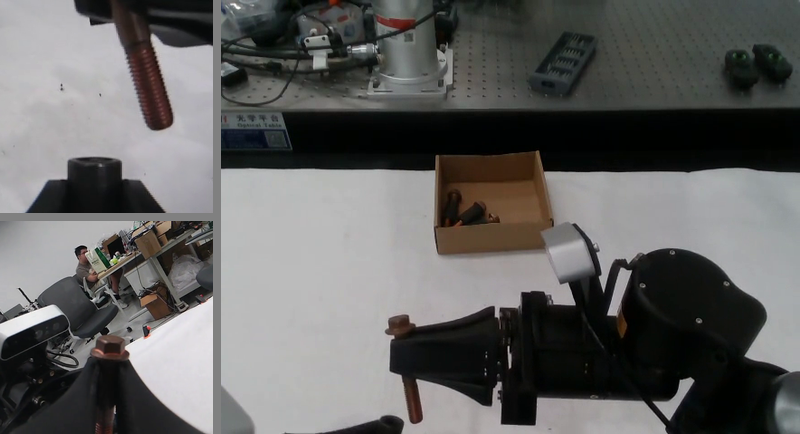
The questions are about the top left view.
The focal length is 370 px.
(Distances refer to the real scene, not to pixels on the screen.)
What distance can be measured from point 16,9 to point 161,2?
1.363ft

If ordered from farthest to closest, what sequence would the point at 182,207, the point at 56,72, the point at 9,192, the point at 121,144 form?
1. the point at 56,72
2. the point at 121,144
3. the point at 182,207
4. the point at 9,192

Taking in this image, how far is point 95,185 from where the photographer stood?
106 millimetres

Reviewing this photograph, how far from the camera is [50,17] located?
0.500 metres

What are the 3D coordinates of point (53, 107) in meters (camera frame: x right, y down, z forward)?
(-0.052, 0.001, 0.355)

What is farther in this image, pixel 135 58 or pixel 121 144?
pixel 121 144

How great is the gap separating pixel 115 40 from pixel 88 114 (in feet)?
0.557

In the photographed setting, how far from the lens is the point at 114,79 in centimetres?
42.3

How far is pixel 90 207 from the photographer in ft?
0.345

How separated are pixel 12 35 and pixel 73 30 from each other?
0.288 ft

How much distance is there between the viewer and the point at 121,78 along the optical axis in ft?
1.406

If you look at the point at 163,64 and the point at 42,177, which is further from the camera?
the point at 163,64

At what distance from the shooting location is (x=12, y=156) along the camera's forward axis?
295mm

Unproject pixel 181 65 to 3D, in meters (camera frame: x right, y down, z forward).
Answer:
(0.099, -0.055, 0.493)

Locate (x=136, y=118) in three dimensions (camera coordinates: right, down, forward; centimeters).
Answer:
(3.1, 1.3, 37.7)

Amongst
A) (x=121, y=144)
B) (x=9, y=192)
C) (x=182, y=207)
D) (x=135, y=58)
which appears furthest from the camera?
(x=121, y=144)

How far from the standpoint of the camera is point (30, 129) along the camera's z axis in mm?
324

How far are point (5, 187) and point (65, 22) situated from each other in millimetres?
289

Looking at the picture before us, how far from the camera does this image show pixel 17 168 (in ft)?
0.939

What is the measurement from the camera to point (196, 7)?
115mm

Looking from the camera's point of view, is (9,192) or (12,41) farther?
(12,41)

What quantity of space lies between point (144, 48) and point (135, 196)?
0.048m

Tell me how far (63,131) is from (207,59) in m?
0.282
